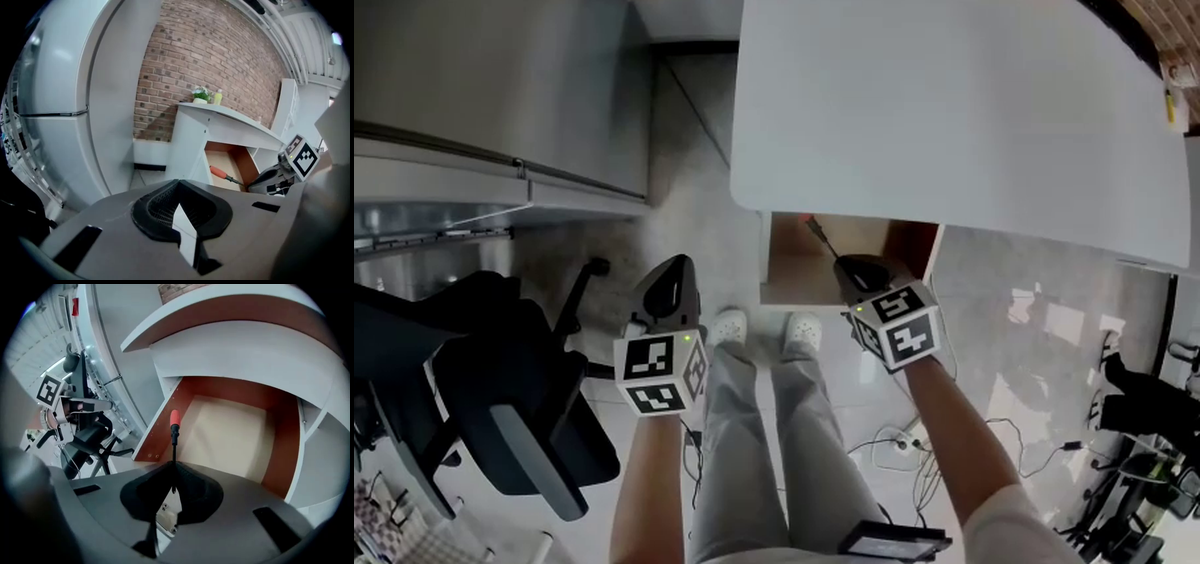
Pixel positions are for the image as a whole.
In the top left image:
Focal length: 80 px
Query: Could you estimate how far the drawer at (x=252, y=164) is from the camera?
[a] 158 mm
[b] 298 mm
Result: [b] 298 mm
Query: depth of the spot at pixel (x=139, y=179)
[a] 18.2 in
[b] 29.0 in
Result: [b] 29.0 in
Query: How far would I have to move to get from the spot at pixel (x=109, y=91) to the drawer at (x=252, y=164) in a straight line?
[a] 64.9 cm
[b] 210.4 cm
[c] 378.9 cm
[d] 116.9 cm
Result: [a] 64.9 cm
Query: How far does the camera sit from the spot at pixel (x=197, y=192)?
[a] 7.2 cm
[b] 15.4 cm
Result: [a] 7.2 cm
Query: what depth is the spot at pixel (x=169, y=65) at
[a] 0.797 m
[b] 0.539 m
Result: [b] 0.539 m
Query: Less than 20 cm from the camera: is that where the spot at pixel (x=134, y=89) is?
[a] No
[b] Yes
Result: [a] No
